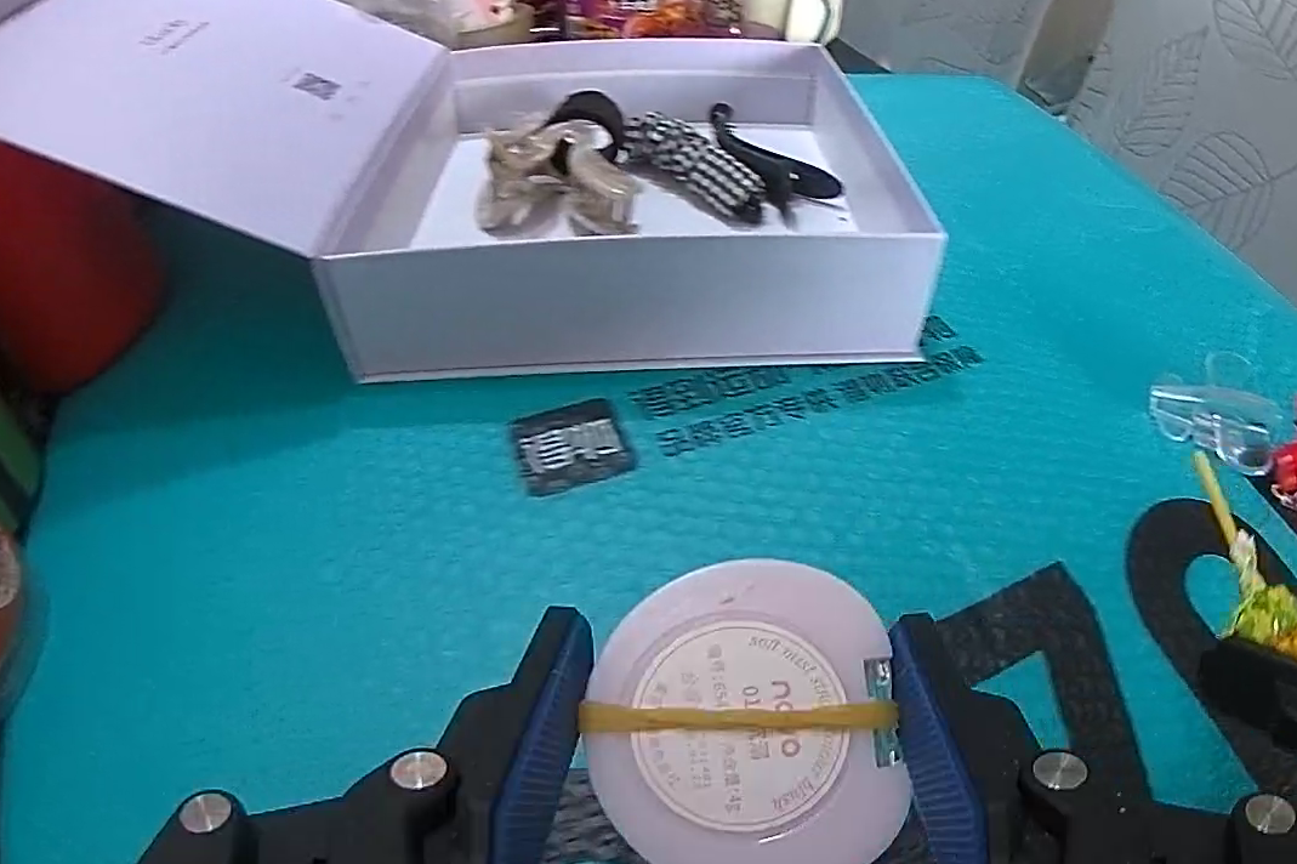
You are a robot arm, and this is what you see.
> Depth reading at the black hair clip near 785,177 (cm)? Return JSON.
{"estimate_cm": 34.0}
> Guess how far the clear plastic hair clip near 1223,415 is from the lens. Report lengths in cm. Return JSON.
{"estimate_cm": 25.0}
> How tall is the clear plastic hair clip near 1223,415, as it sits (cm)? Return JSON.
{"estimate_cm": 2.2}
